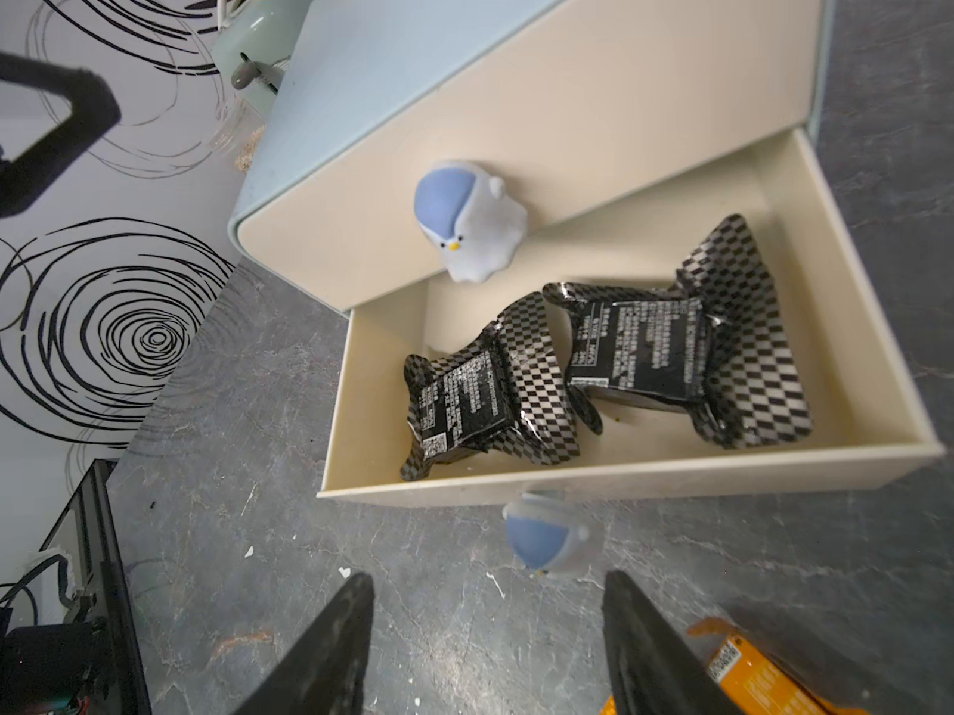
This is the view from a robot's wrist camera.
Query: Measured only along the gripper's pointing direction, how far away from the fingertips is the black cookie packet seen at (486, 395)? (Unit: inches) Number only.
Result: 3.1
